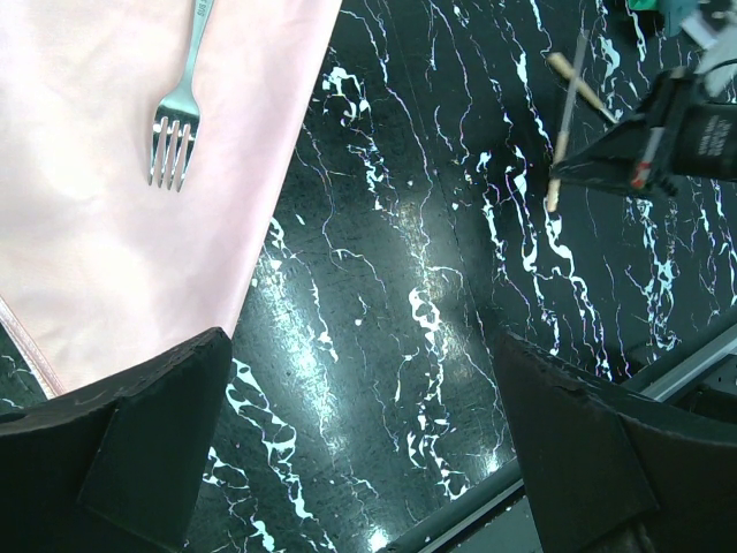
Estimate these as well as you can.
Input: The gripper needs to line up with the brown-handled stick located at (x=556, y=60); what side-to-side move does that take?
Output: 18.6 cm right
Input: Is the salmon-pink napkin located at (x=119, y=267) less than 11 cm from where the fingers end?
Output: no
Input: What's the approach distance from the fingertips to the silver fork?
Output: approximately 19.5 cm
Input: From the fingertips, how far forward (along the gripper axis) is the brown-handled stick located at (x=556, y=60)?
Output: approximately 37.5 cm
